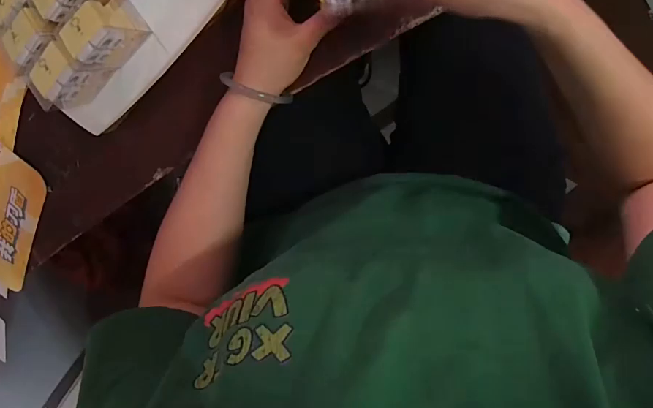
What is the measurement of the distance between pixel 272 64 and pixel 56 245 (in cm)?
35.5

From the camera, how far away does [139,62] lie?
40.9 cm

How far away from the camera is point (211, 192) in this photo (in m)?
0.38

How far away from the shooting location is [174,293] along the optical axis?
0.39 metres

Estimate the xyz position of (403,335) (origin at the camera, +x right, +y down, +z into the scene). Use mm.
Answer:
(39, 69, 226)

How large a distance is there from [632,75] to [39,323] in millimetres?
1053

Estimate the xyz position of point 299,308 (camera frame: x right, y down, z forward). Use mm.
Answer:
(-16, 60, 253)

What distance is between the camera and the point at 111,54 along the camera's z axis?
1.220ft

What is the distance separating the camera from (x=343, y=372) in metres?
0.22

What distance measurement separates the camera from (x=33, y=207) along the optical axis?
46.7 cm

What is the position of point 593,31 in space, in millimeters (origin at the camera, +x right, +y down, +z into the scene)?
(164, -106, 228)

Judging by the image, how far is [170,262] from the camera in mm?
390

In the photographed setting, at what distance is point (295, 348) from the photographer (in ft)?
0.77

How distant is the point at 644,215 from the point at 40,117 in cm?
59.6

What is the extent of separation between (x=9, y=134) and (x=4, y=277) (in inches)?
8.01

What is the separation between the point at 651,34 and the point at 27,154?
2.878 feet

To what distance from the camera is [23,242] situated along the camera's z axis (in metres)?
0.48
